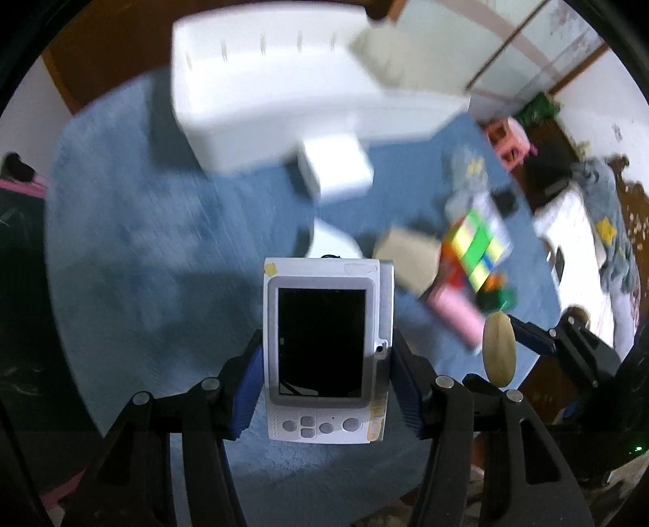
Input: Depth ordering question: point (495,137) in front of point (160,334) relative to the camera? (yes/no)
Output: no
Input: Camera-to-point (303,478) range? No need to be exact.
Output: 8 in
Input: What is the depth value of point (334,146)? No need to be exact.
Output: 10 in
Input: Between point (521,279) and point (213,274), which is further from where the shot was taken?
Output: point (521,279)
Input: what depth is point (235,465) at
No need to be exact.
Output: 7 in
